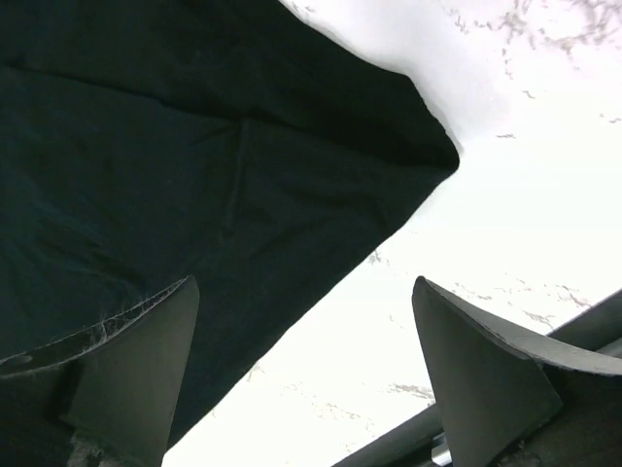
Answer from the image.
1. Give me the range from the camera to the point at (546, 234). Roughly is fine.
8 inches.
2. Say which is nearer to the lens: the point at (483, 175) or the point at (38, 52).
The point at (483, 175).
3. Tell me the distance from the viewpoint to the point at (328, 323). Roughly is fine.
11 inches.
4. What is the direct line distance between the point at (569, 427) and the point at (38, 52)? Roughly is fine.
14 inches.
